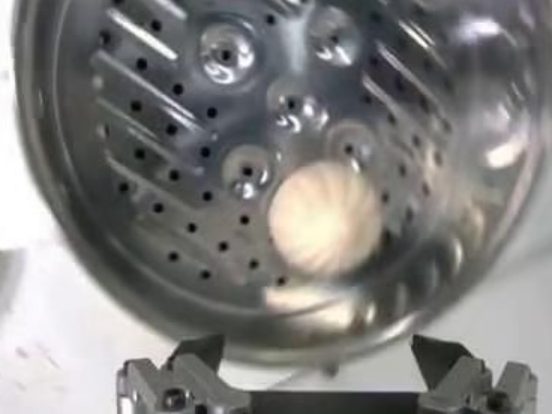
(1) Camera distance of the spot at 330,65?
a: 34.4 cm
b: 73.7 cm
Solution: a: 34.4 cm
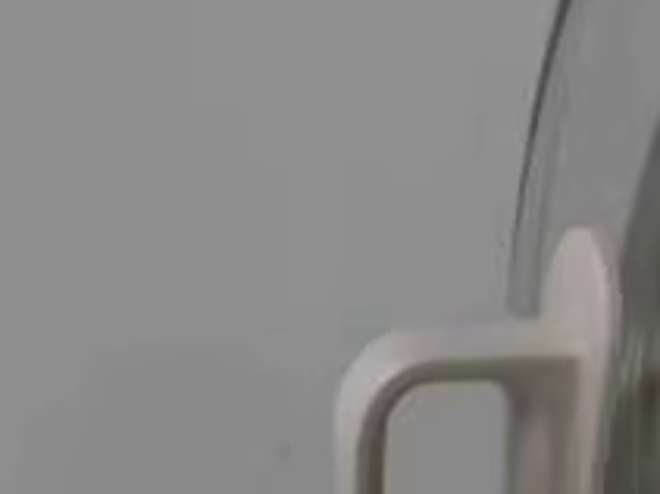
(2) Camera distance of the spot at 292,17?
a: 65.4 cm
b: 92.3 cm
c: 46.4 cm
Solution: c: 46.4 cm
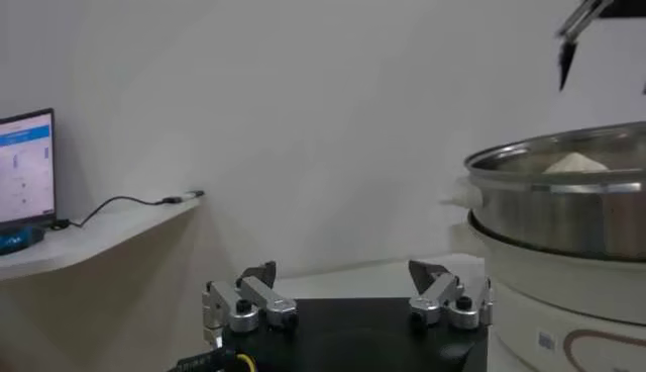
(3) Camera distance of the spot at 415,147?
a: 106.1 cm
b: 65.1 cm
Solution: b: 65.1 cm
